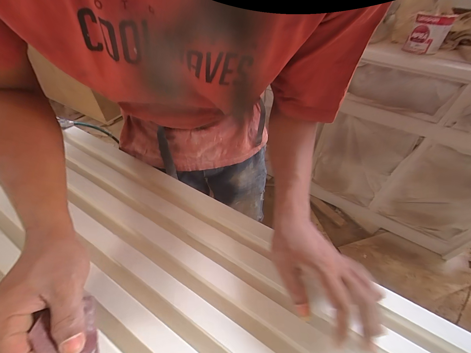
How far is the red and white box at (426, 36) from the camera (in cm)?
76.8
